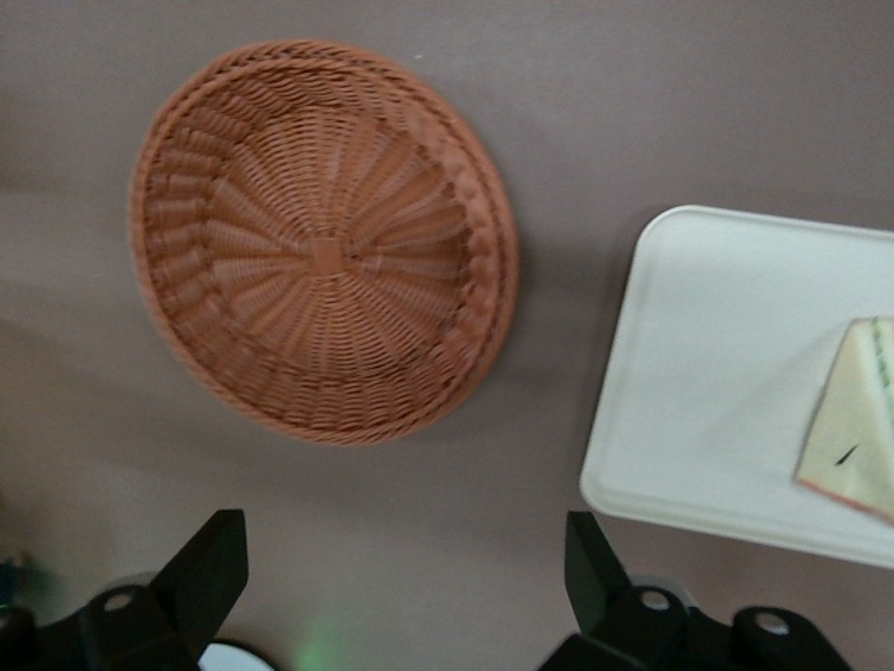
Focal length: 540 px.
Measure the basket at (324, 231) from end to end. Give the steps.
Actual size ≈ 28.8 cm
Endpoints: (176, 94), (471, 390)
Size in the image = sqrt((471 - 176)^2 + (390 - 94)^2) = 418 px
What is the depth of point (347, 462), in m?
0.513
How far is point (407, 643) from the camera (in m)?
0.584
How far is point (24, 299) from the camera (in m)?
0.508
